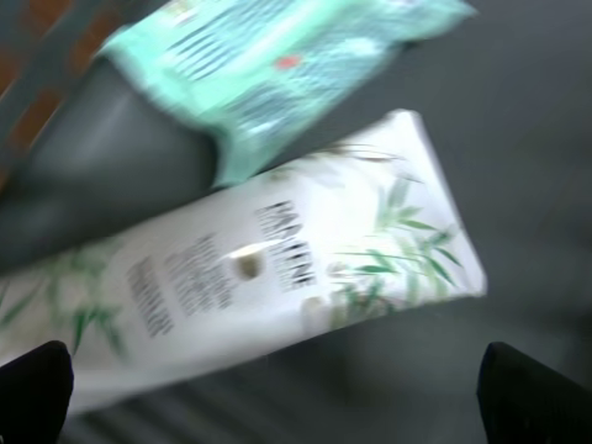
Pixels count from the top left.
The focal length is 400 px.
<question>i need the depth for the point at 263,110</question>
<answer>It's 148 mm away.</answer>
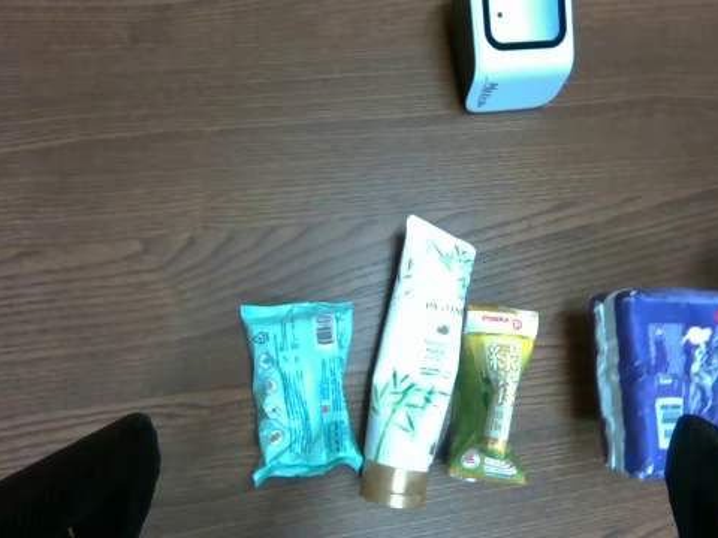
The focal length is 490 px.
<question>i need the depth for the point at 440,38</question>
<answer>It's 455 mm away.</answer>
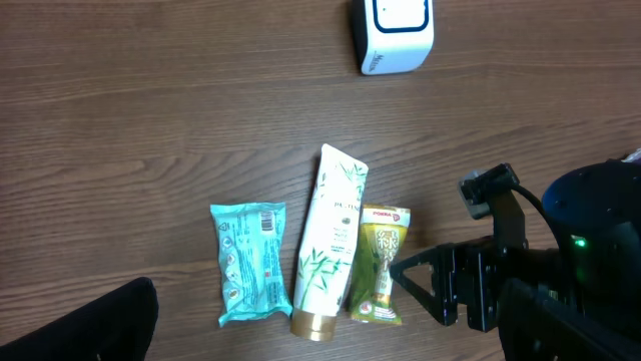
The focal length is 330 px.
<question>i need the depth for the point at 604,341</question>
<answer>It's 61 mm away.</answer>
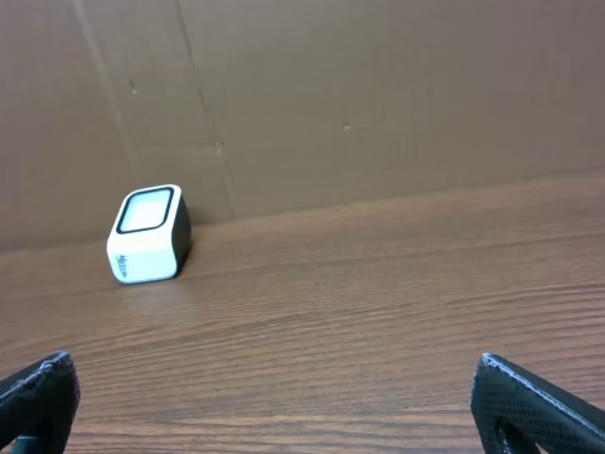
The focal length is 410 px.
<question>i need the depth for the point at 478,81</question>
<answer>It's 548 mm away.</answer>
